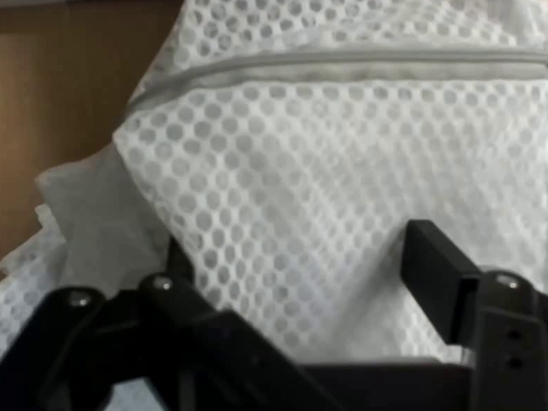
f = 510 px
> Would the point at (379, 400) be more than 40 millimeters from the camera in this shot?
yes
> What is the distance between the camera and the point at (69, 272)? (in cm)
16.5 centimeters
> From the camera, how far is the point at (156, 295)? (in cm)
11.4 centimeters
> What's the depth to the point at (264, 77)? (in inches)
6.0 inches
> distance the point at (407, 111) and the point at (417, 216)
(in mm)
32 millimeters
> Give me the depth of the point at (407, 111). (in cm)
16.2 centimeters
